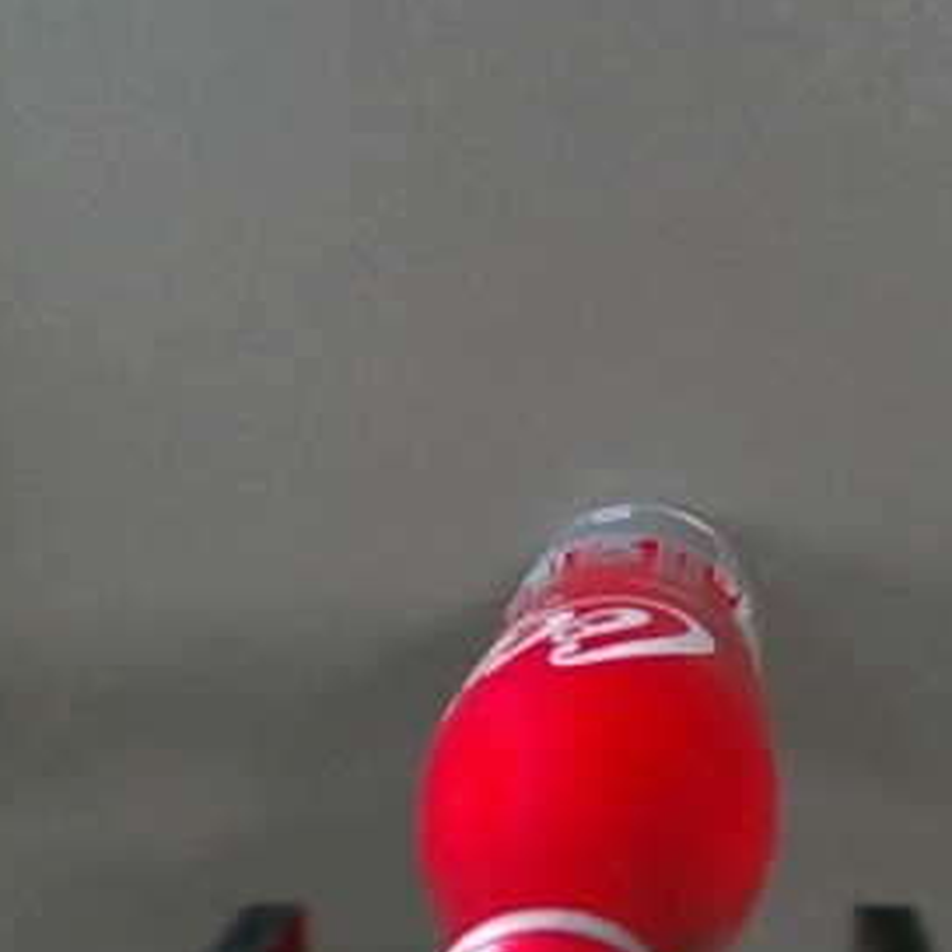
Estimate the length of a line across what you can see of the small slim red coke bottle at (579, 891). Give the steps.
True size ≈ 4.0 cm
Opposite edges: (421, 842), (729, 938)
Size in pixels = √((729 − 421)² + (938 − 842)²) = 323 px
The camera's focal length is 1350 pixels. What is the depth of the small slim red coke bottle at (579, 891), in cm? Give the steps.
Depth = focal length × true size ÷ size in pixels = 1350 × 4.0 ÷ 323 = 16.7 cm
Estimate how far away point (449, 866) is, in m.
0.158
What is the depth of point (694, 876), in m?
0.152
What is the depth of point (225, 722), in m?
0.304
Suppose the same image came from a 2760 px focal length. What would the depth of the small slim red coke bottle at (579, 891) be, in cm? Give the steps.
Depth = focal length × true size ÷ size in pixels = 2760 × 4.0 ÷ 323 = 34.2 cm
